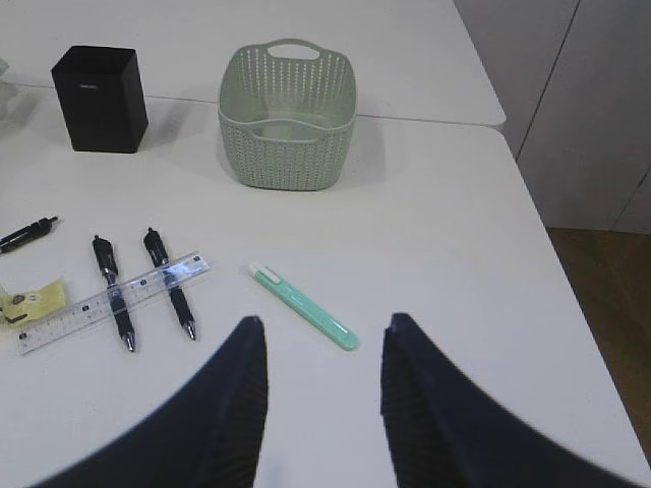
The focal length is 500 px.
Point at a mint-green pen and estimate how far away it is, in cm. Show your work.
Pixel: (265, 277)
Edges: (250, 264), (356, 348)
Apparent size = sqrt((356 - 250)**2 + (348 - 264)**2) = 135 px
True size ~ 12.9 cm
Depth = focal length * true size / apparent size = 500 * 12.9 / 135 = 47.8 cm
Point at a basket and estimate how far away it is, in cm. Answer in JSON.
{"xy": [286, 107], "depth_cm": 71.2}
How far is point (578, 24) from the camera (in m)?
1.235
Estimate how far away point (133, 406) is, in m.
0.376
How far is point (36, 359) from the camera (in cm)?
39.9
